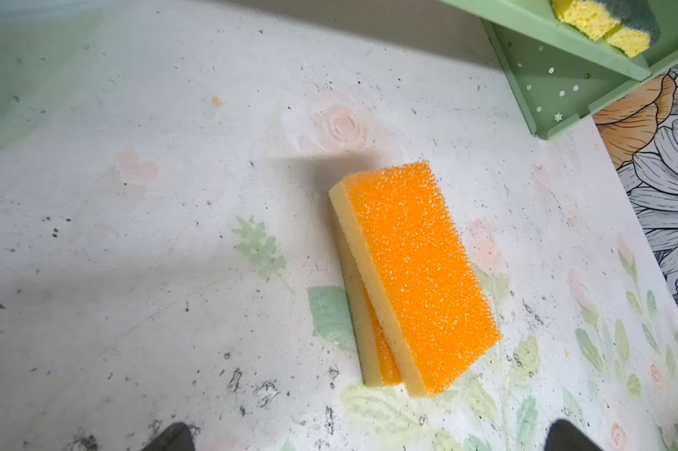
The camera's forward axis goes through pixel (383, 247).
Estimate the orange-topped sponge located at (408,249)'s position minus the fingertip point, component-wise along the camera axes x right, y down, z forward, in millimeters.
(20, -46, 104)
